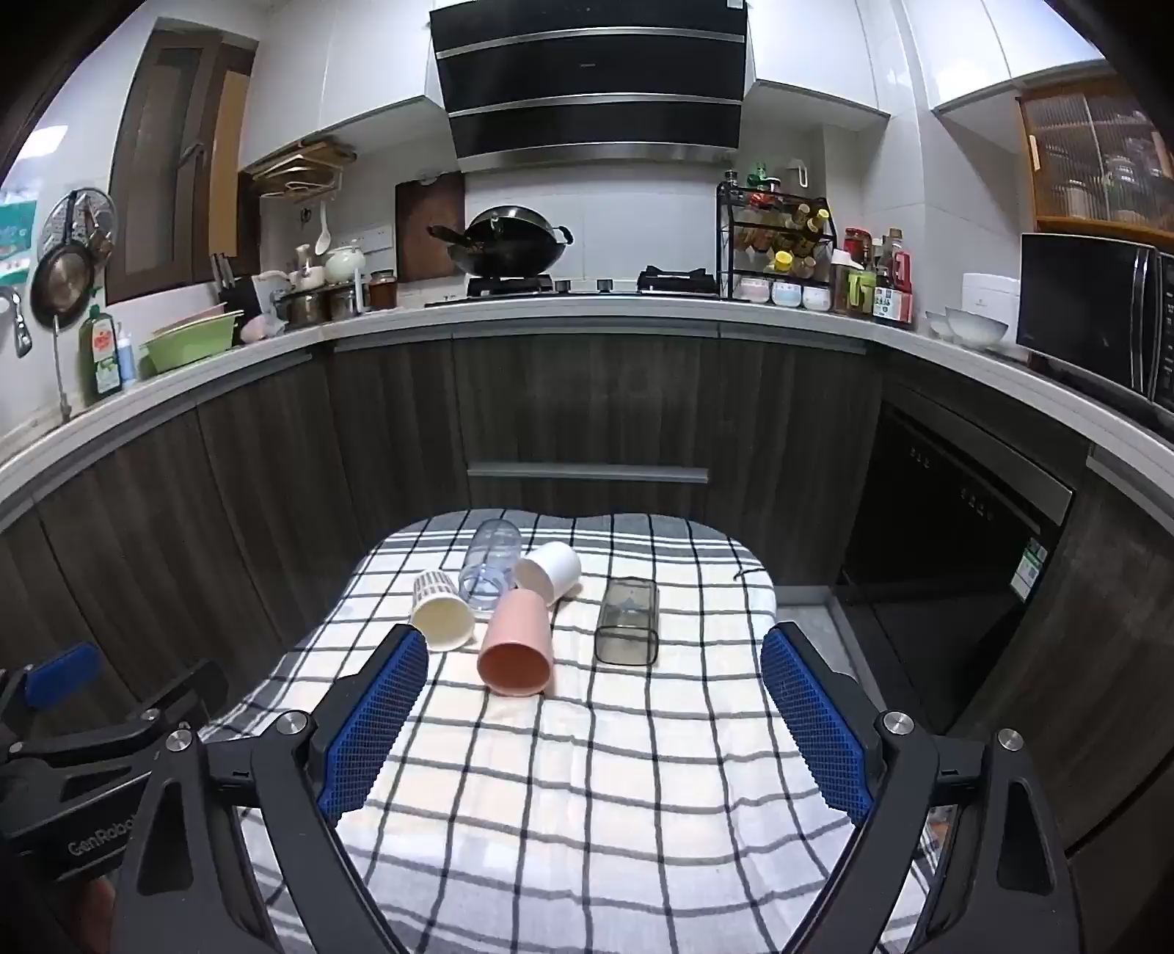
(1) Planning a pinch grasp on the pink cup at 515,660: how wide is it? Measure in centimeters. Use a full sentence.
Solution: To grasp the pink cup at 515,660, the gripper must open about 6.6cm.
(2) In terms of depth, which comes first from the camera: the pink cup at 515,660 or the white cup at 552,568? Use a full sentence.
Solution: Checking the pink cup at 515,660 against the white cup at 552,568, the one with less depth is the pink cup.
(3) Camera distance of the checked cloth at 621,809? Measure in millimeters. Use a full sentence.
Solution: From the viewpoint of this photo, the checked cloth at 621,809 is 311mm away.
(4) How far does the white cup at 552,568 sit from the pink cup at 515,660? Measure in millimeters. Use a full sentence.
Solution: Between the pink cup at 515,660 and the white cup at 552,568, the distance is 129mm.
